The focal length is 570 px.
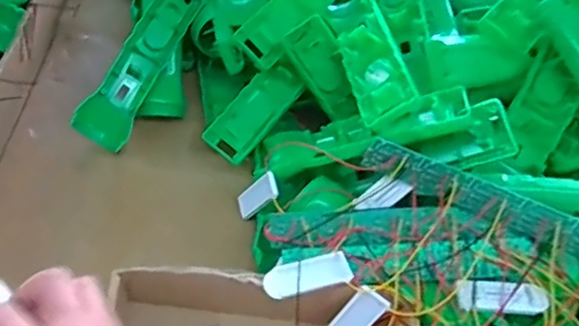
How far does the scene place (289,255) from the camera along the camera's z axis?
40.7 centimetres

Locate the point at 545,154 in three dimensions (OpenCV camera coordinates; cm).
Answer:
(18.8, -0.8, 47.7)

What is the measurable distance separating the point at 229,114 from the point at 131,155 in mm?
95

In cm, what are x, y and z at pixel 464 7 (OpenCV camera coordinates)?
(16.6, -15.5, 59.8)

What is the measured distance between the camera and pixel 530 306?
0.422 m

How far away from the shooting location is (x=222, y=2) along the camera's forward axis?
505mm

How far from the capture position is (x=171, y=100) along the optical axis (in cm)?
51.8

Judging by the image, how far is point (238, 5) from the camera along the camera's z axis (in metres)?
0.509

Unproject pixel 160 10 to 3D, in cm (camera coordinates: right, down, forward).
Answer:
(-12.1, -14.2, 50.6)

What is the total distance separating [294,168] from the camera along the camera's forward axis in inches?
18.61

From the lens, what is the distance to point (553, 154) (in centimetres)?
47.7

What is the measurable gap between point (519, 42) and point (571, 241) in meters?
0.157

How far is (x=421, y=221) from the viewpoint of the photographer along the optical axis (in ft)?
1.389

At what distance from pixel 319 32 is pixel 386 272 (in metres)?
0.203

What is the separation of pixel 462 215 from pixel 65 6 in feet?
1.463

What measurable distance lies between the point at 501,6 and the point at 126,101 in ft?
1.052

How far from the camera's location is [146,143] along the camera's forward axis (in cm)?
50.1

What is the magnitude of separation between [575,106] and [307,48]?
0.668ft
